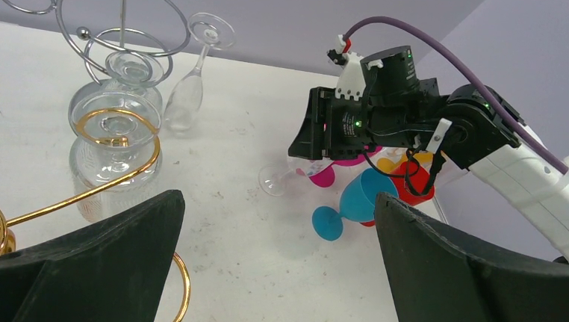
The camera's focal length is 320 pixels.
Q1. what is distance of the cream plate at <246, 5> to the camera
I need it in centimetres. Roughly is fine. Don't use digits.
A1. no cream plate visible

